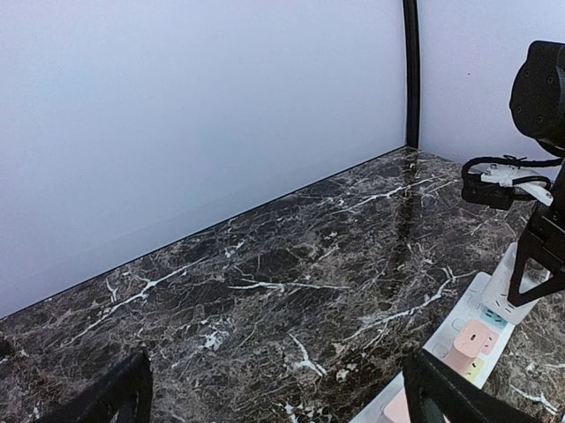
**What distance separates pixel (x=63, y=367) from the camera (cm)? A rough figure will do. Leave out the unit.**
31

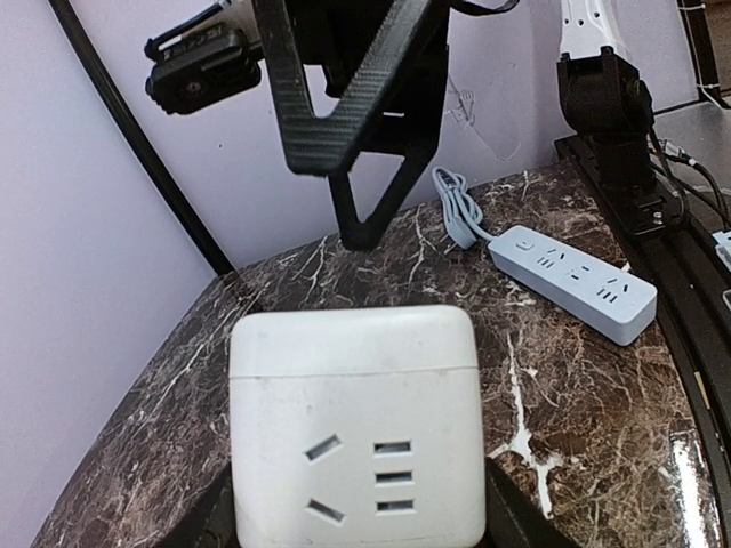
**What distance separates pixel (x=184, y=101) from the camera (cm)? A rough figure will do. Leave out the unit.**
17

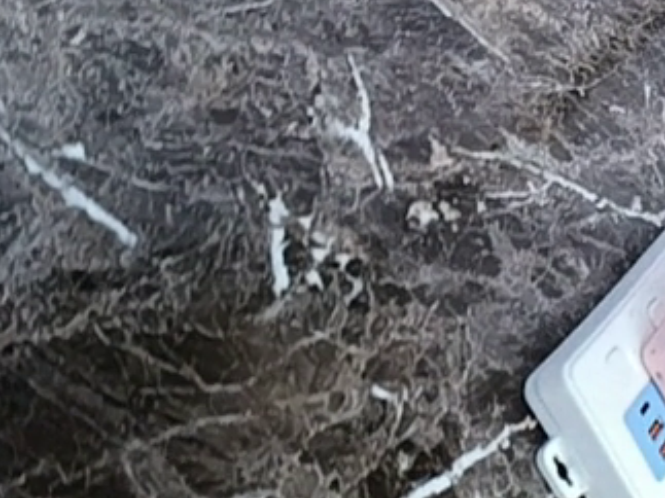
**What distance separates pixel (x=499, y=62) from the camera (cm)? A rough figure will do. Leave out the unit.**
37

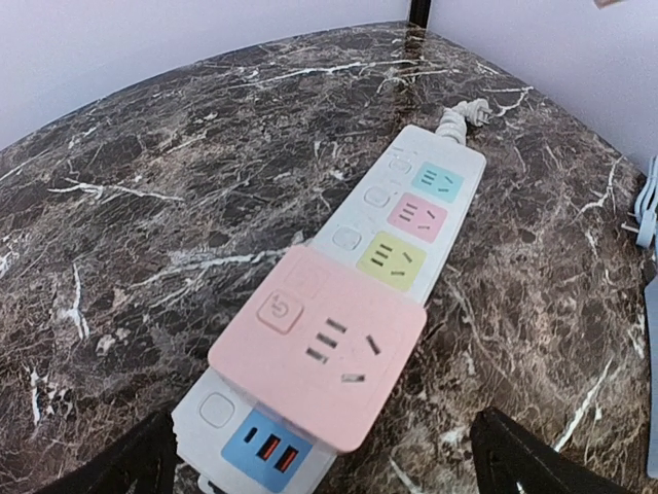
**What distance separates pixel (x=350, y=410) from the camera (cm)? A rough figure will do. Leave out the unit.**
10

